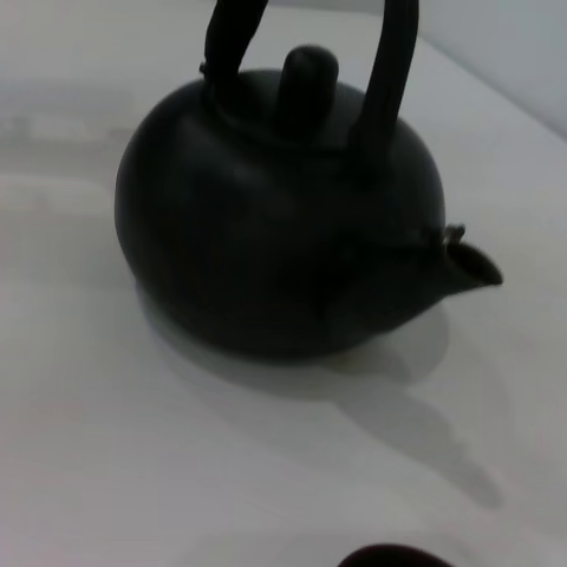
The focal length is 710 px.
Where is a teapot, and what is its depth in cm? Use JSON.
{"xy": [282, 227], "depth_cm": 23.4}
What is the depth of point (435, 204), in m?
0.259
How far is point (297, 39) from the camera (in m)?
0.637
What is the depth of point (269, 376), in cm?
27.6
